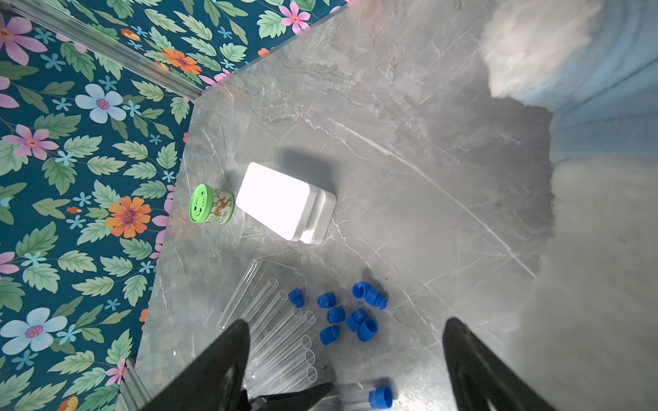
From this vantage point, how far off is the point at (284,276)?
It's about 33.2 centimeters away.
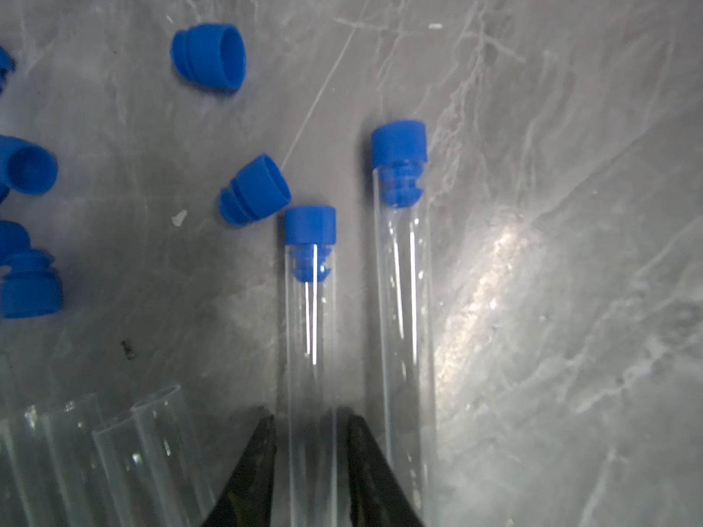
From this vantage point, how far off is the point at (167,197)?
It's about 9.5 centimeters away.
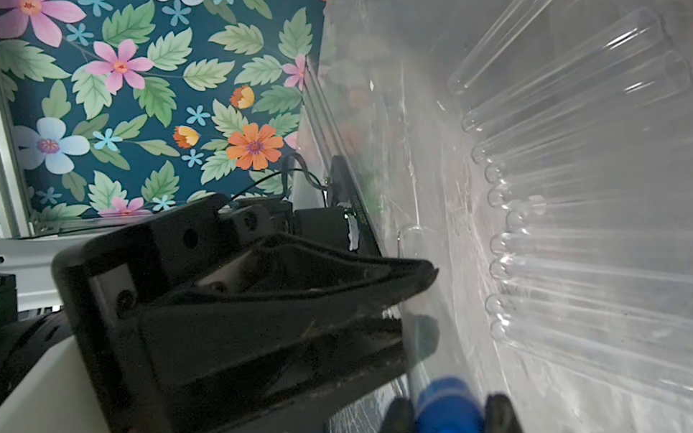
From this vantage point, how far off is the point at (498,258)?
It's about 28.9 centimeters away.
